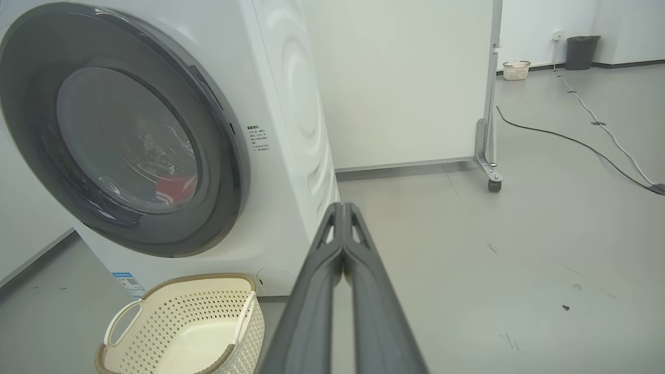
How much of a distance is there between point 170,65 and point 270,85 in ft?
0.456

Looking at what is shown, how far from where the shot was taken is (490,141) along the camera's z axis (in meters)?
0.996

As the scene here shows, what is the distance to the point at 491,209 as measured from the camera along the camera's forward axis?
2.842ft

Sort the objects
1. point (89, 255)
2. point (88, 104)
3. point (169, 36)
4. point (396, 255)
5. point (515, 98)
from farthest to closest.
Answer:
point (515, 98) > point (89, 255) > point (396, 255) > point (88, 104) > point (169, 36)

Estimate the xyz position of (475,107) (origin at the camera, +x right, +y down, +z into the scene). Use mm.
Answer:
(517, -357, 921)

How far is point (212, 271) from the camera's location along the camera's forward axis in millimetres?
634

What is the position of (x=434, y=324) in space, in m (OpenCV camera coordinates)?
(0.227, 0.262, 0.564)

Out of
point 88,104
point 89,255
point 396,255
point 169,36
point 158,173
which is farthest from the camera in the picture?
point 89,255

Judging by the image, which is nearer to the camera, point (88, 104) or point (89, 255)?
point (88, 104)

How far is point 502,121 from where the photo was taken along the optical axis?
4.965 feet

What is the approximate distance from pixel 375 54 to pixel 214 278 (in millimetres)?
837

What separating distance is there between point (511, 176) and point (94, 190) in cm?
130.5

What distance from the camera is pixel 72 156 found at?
1.638 feet

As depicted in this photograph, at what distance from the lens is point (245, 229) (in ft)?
1.802

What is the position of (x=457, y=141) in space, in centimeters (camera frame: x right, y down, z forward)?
(49.3, -25.5, 100.2)

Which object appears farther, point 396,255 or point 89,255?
point 89,255

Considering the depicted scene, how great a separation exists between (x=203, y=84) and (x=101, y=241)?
1.704 ft

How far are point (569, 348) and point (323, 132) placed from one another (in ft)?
2.541

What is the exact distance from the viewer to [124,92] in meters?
0.435

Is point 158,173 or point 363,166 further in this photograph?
point 363,166

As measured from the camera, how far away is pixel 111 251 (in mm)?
628

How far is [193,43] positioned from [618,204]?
1.193 meters

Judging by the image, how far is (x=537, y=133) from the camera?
1.290 meters
